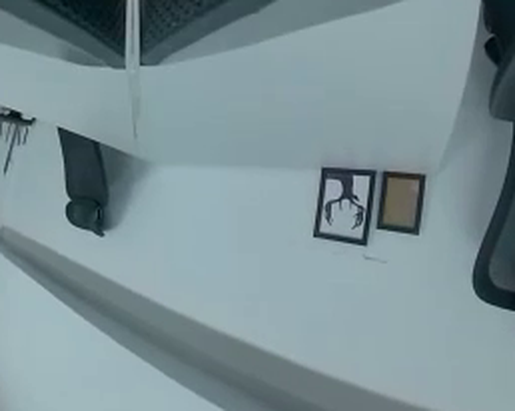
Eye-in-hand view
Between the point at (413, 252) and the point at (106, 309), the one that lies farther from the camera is the point at (106, 309).
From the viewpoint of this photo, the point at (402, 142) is 61.8 centimeters away.
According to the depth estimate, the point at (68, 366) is 100.3 centimeters from the camera.
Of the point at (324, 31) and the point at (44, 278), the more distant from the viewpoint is the point at (44, 278).
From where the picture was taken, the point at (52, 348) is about 106.7 centimeters away.
